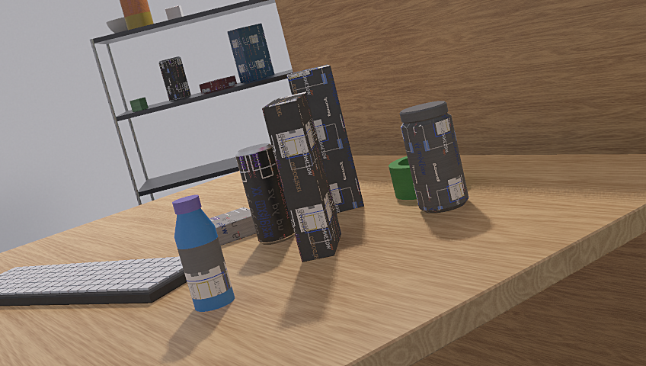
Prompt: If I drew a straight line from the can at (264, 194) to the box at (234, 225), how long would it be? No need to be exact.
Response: 0.11 metres

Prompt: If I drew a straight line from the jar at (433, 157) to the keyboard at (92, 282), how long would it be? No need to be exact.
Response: 0.48 metres

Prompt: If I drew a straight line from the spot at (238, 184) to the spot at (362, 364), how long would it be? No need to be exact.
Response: 1.02 metres

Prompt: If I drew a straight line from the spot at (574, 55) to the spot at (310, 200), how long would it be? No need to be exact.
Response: 0.54 metres

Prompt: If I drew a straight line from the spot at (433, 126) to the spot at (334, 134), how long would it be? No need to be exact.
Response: 0.19 metres

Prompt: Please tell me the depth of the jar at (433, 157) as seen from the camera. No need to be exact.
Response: Approximately 1.01 metres.

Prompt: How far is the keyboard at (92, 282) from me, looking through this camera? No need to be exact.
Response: Looks like 1.05 metres.

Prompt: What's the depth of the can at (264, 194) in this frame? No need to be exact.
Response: 1.06 metres from the camera.

